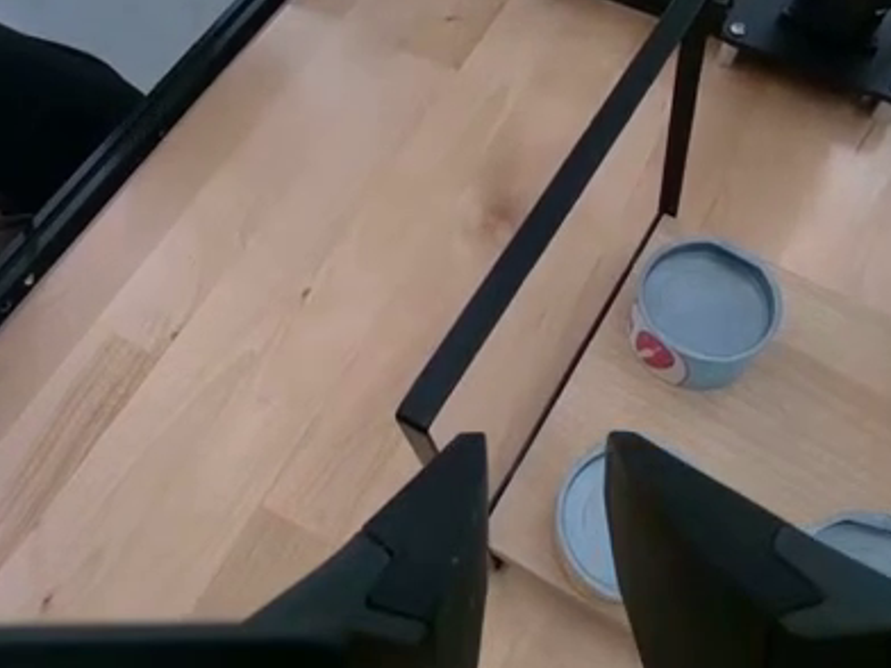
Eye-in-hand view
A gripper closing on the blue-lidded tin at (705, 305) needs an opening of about 61 mm.
